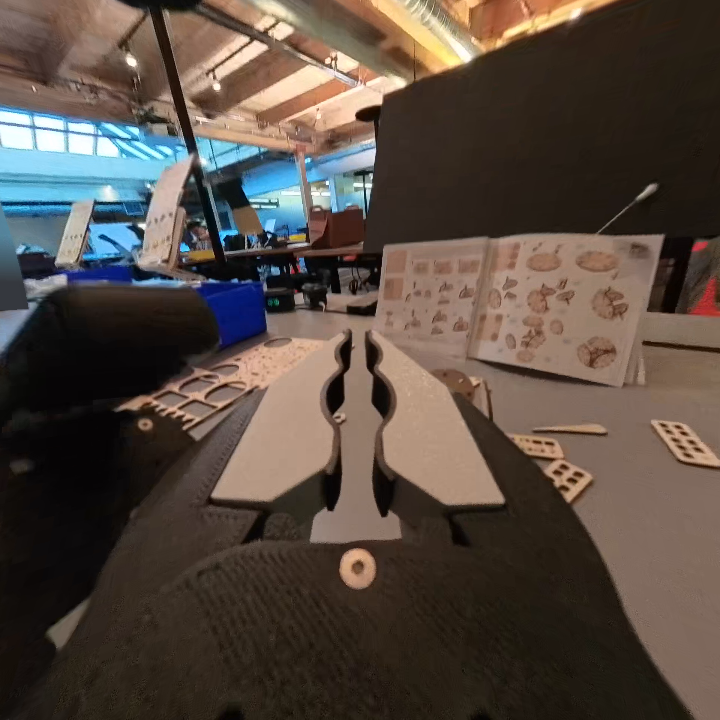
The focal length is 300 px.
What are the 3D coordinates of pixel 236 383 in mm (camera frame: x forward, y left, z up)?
(436, 178, -33)

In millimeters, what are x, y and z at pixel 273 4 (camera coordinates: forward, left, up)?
(2343, 668, 2756)

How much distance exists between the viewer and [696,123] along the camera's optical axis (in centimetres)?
33.1

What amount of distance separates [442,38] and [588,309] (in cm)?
439.7

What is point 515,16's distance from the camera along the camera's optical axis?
3.865 meters

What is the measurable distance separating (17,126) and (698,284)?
7.734 meters

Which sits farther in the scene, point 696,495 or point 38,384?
point 696,495

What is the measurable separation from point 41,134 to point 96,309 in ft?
23.602

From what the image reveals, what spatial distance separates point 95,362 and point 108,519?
78mm

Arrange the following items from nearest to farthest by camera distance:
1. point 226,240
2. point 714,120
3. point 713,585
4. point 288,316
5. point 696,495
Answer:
point 713,585 < point 696,495 < point 714,120 < point 288,316 < point 226,240

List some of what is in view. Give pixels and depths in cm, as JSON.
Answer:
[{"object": "desk", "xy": [642, 526], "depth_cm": 19.0}, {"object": "open booklet", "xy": [506, 308], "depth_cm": 39.4}, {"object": "cut-out wooden sheet", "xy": [218, 381], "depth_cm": 44.2}, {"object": "blue bin", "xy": [237, 311], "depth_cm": 57.4}]

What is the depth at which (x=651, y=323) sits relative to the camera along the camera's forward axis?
493 millimetres

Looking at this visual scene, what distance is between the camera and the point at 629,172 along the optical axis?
359mm

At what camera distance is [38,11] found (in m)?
3.151

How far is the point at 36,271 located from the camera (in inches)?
77.02

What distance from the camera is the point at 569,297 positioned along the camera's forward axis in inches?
14.05

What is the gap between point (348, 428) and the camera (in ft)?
1.030

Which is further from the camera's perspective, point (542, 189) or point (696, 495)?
point (542, 189)
